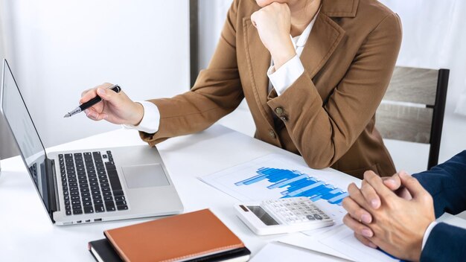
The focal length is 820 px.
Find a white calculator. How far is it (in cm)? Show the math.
Pixel: (283, 216)
Edges: (238, 215), (333, 219)
Span in pixels = √((333 − 238)² + (219 − 215)²) = 95 px
Actual span ≈ 16.2 cm
Distance = focal length × actual span / span in pixels = 820 × 16.2 / 95 = 139.8 cm
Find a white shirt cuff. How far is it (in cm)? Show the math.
Pixel: (286, 74)
Edges: (273, 85), (300, 61)
Span in pixels = √((300 − 273)² + (85 − 61)²) = 36 px
Actual span ≈ 7.2 cm
Distance = focal length × actual span / span in pixels = 820 × 7.2 / 36 = 164.0 cm
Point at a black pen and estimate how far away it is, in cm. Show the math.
Pixel: (91, 102)
Edges: (63, 117), (119, 86)
Span in pixels = √((119 − 63)² + (117 − 86)²) = 64 px
Actual span ≈ 12.4 cm
Distance = focal length × actual span / span in pixels = 820 × 12.4 / 64 = 158.9 cm
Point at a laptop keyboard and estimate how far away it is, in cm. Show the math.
Pixel: (91, 183)
Edges: (63, 154), (115, 210)
Span in pixels = √((115 − 63)² + (210 − 154)²) = 76 px
Actual span ≈ 14.0 cm
Distance = focal length × actual span / span in pixels = 820 × 14.0 / 76 = 151.1 cm
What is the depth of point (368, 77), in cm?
168.7
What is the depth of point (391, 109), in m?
1.96
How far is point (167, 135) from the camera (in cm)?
174.8
